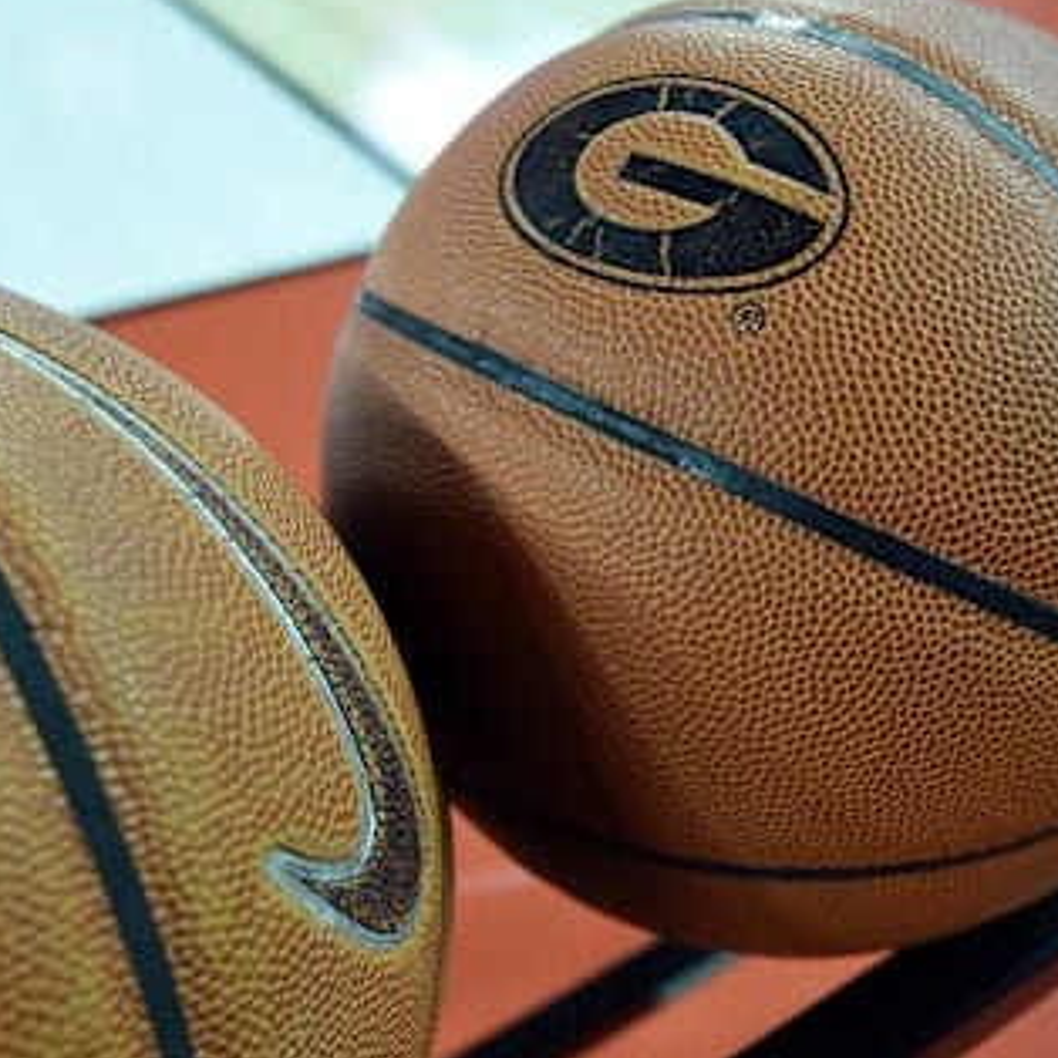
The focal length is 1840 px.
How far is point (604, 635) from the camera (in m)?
0.422
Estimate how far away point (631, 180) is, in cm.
42.9
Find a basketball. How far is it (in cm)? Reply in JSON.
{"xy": [817, 466], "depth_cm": 40.4}
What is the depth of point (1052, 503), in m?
0.413
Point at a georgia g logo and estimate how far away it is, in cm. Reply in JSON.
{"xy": [675, 187], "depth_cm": 42.5}
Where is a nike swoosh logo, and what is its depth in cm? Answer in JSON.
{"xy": [328, 655], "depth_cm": 38.5}
